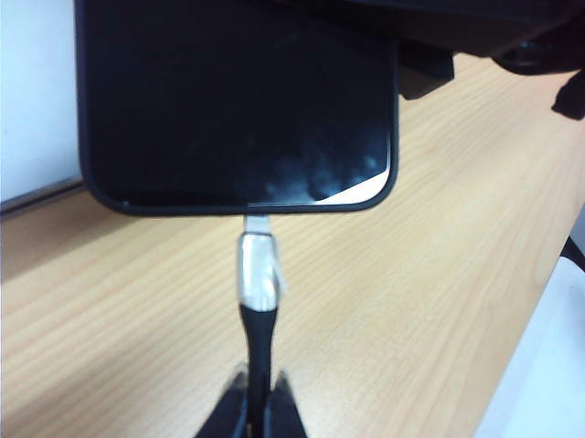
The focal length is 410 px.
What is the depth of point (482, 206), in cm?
31.9
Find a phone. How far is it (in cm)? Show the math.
Location: (242, 107)
Endpoints: (79, 107), (397, 107)
Apparent size = 397 - 79 = 318 px
Real size ≈ 7.7 cm
Distance from the camera = focal length × real size / apparent size = 410 × 7.7 / 318 = 9.9 cm
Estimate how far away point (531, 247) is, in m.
0.333
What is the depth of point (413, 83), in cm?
14.0
